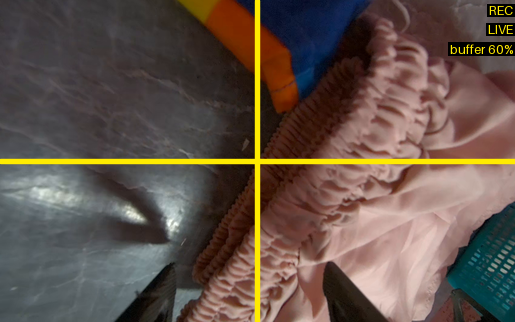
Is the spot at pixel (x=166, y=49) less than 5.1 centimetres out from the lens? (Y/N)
N

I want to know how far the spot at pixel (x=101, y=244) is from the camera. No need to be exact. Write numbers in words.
nine centimetres

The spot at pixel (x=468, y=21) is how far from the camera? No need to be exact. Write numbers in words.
sixteen centimetres

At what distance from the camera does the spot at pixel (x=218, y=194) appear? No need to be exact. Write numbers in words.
eleven centimetres

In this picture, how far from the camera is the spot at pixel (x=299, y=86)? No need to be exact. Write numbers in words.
seven centimetres

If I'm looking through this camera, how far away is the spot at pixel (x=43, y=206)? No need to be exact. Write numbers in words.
seven centimetres

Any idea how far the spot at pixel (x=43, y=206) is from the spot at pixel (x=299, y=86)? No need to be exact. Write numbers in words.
ten centimetres

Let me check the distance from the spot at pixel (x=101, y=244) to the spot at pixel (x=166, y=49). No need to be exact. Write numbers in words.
eight centimetres

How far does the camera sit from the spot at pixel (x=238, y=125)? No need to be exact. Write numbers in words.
ten centimetres

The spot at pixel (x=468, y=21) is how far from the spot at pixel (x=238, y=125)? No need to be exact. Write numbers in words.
twenty centimetres

